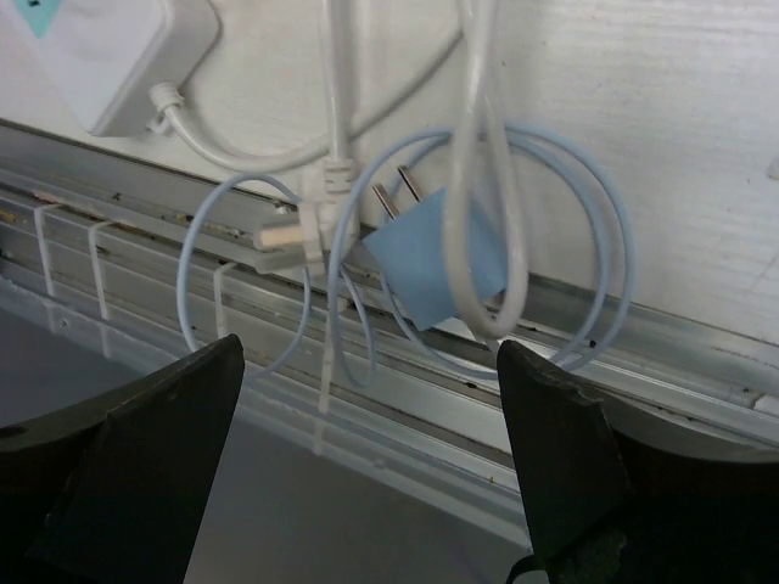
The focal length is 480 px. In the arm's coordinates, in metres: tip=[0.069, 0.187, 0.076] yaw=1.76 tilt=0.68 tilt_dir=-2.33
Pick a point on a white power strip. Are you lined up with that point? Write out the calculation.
White power strip: at (104, 51)
Spot straight below the gripper: (417, 310)
Error right in the picture ≈ -0.136 m
Error up in the picture ≈ 0.095 m
Picture right, in the arm's axes = (cos(yaw), sin(yaw)) = (cos(1.76), sin(1.76)) = (-0.188, 0.982)
Picture up, in the arm's axes = (-sin(yaw), cos(yaw)) = (-0.982, -0.188)
Move = error right × picture right + error up × picture up = -0.136 × (-0.188, 0.982) + 0.095 × (-0.982, -0.188) = (-0.068, -0.151) m
Goal = tip + move = (0.069, 0.187) + (-0.068, -0.151) = (0.001, 0.036) m
Distance to move = √((-0.068)² + (-0.151)²) = 0.166 m
Lined up (within 0.02 m)? 0.166 ≥ 0.02, so no
